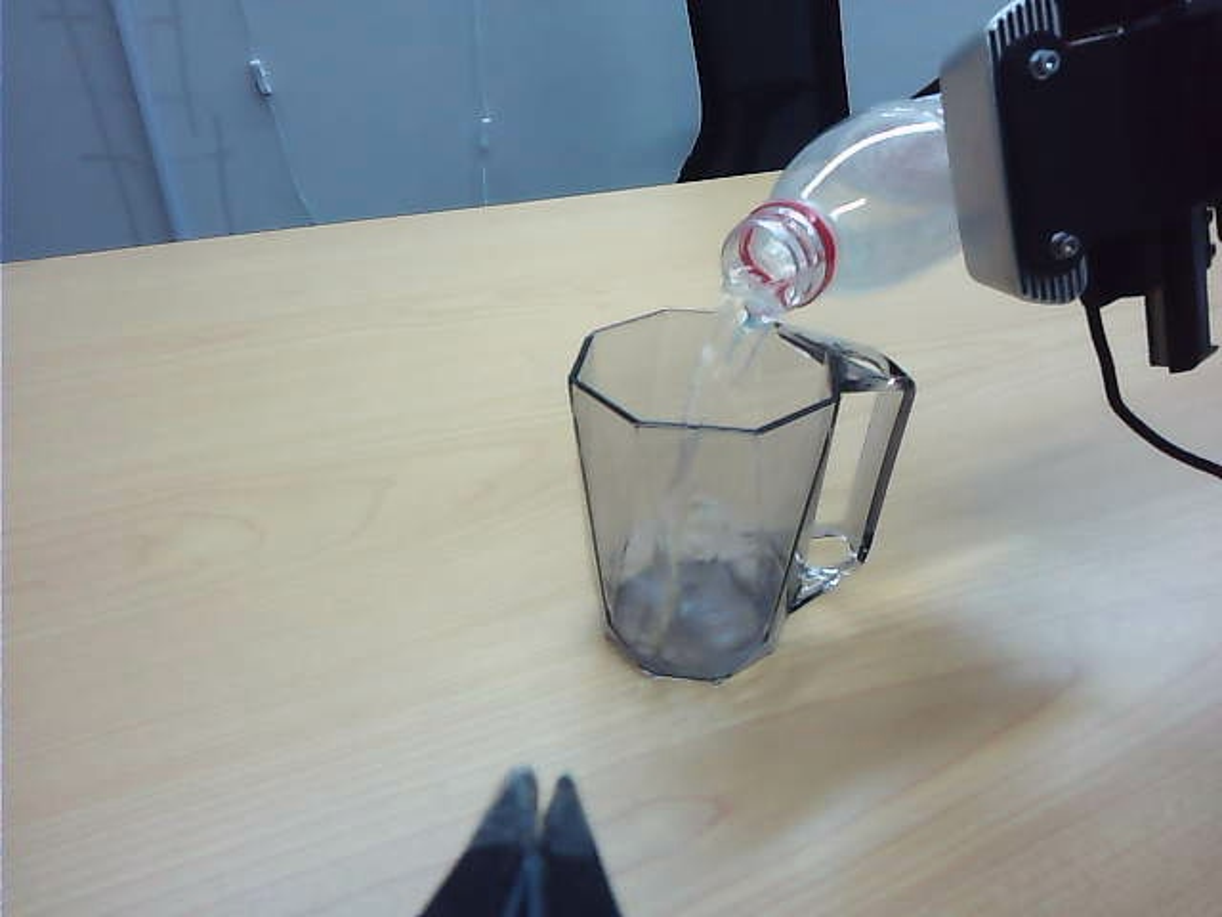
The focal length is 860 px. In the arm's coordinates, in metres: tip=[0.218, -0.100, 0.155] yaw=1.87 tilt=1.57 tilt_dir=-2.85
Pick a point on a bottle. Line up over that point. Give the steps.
Bottle: pixel (860, 211)
Where the gripper would land: below the image
Offset right in the image ~ 0.079 m
Offset up in the image ~ 0.207 m
Image right, in the arm's axes = (cos(yaw), sin(yaw)) = (cos(1.87), sin(1.87)) = (-0.295, 0.956)
Image up, in the arm's axes = (-sin(yaw), cos(yaw)) = (-0.956, -0.295)
Move = offset right * image right + offset up * image up = 0.079 * (-0.295, 0.956) + 0.207 * (-0.956, -0.295) = (-0.221, 0.014) m
Goal = tip + move = (0.218, -0.100) + (-0.221, 0.014) = (-0.003, -0.086) m
Length of the move = sqrt((-0.221)**2 + 0.014**2) = 0.221 m
Lined up before moving (within 0.02 m)? 0.221 >= 0.02, so no
